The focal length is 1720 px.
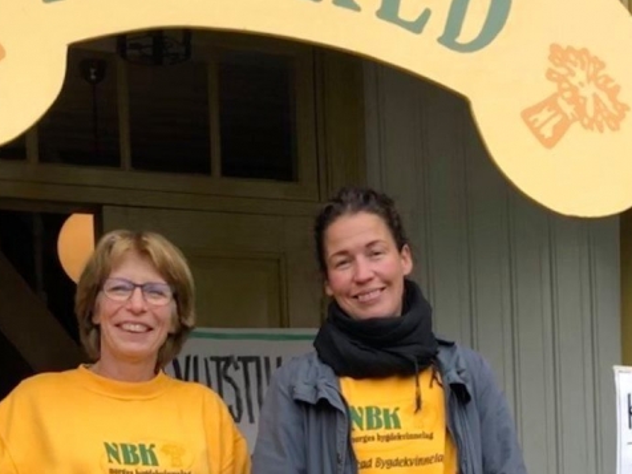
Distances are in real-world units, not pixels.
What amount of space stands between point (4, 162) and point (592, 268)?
221cm

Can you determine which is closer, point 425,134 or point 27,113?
point 27,113

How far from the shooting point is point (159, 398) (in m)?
3.78

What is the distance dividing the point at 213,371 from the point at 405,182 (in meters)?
0.97

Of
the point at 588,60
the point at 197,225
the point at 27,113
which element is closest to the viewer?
the point at 27,113

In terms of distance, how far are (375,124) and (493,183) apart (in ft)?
1.65

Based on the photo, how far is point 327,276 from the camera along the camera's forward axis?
151 inches

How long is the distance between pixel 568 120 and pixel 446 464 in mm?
928

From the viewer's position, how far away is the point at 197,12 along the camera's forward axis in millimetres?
3712

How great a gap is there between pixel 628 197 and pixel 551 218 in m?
2.11

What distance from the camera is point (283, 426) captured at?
3673mm

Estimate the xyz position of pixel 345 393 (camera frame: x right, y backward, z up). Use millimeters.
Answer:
(64, -3702, -338)

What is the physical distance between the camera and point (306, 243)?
5.90 m

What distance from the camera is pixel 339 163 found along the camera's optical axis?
5.95 meters

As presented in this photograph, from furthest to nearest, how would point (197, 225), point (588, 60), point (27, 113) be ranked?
point (197, 225) > point (588, 60) > point (27, 113)

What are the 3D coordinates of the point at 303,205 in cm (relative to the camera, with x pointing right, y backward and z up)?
(-4, -593, 11)

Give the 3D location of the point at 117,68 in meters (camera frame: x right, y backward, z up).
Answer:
(-0.68, -5.86, 0.58)

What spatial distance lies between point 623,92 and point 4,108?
1.55 metres

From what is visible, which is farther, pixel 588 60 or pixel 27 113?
pixel 588 60

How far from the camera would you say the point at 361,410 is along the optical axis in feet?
12.1

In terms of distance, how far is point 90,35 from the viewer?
3.62m

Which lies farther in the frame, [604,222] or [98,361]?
[604,222]

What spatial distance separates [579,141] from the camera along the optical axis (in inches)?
162
